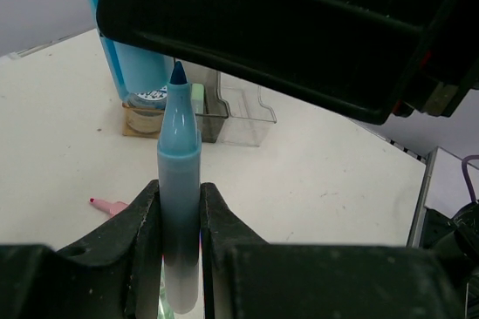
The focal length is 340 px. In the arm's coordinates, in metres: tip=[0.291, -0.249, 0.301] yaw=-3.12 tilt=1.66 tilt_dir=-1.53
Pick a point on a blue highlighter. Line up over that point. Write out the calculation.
Blue highlighter: at (139, 70)
Where the gripper would land: (183, 189)
Gap right in the image ≈ -0.025 m
Gap up in the image ≈ -0.005 m (as if seen from straight overhead; perspective puts the point's pixel above the landing spot)
Image right, in the arm's axes = (cos(yaw), sin(yaw)) = (cos(-3.12), sin(-3.12)) = (-1.000, -0.022)
Image up, in the arm's axes = (-sin(yaw), cos(yaw)) = (0.022, -1.000)
Move = gap right * image right + gap up * image up = -0.025 * (-1.000, -0.022) + (-0.005) * (0.022, -1.000) = (0.025, 0.006) m
Goal = tip + move = (0.291, -0.249) + (0.025, 0.006) = (0.316, -0.243) m
Distance to move = sqrt(0.025^2 + 0.006^2) = 0.026 m
Lined up before moving (within 0.02 m)? 0.026 >= 0.02, so no
